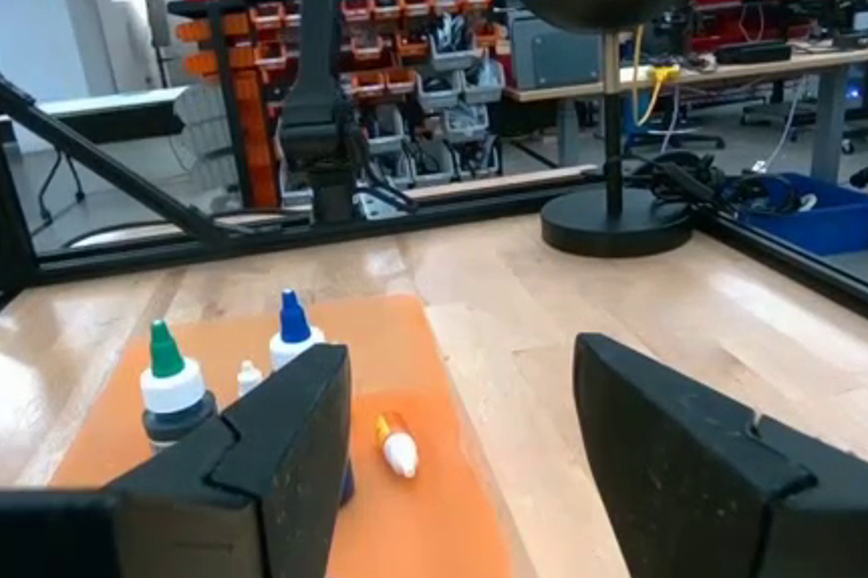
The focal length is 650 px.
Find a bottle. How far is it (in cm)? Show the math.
Pixel: (172, 385)
Opposite edges: (143, 392), (200, 367)
Span in the image = √((200 - 143)² + (392 - 367)²) = 62 px
Real span ≈ 3.0 cm
Depth = focal length · real span / span in the image = 650 · 3.0 / 62 = 31.5 cm
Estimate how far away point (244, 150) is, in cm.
266.2
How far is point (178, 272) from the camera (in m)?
0.73
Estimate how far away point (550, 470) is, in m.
0.35
